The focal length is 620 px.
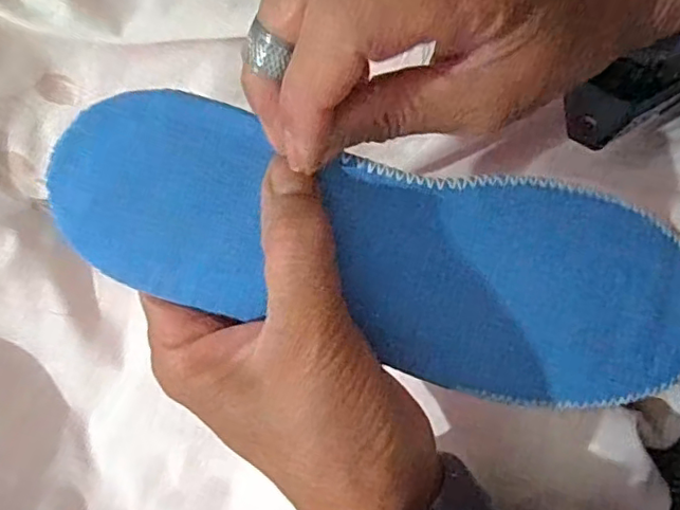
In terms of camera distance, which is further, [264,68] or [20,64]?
[20,64]

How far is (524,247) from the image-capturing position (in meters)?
0.224

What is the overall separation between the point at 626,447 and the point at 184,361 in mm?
165

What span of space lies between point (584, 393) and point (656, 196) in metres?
0.090

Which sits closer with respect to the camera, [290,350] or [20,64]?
[290,350]

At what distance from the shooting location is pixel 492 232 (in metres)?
0.219

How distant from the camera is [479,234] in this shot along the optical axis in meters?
0.218

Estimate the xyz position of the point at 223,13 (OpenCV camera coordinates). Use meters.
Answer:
(-0.067, -0.140, 0.358)

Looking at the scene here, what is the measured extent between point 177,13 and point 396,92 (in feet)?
0.759

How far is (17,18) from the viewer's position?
0.349 m

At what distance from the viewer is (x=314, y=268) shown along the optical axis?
17.7 cm

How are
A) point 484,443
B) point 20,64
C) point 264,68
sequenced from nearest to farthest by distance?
point 264,68 < point 484,443 < point 20,64

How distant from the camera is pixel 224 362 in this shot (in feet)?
0.617

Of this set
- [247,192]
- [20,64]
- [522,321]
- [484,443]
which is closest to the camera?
[247,192]

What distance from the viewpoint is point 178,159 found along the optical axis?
0.189 meters

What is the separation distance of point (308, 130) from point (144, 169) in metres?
0.055

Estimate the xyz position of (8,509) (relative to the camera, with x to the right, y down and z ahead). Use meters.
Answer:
(-0.184, 0.142, 0.339)

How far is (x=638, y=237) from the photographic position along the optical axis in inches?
9.43

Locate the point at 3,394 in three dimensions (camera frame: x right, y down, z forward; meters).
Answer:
(-0.198, 0.082, 0.360)

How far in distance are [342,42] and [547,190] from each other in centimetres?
11.1

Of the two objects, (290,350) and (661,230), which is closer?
(290,350)

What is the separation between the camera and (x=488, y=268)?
0.723 ft

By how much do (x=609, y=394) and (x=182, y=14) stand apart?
0.298 m
